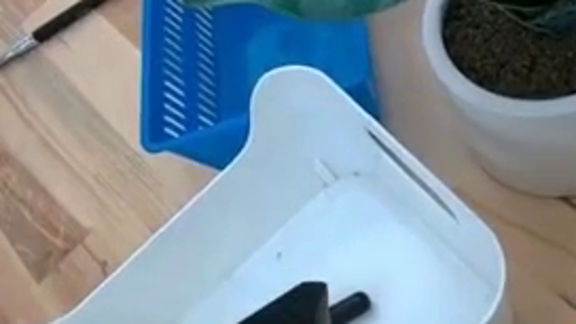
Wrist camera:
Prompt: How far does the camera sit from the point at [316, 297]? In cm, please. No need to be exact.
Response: 10 cm

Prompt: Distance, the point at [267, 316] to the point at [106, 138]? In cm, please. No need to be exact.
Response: 35 cm

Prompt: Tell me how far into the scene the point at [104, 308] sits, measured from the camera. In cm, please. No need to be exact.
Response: 31 cm

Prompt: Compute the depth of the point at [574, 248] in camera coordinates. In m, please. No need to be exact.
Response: 0.28 m

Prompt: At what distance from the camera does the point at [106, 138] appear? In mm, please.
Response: 430 mm

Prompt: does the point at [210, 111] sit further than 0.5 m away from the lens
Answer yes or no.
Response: no

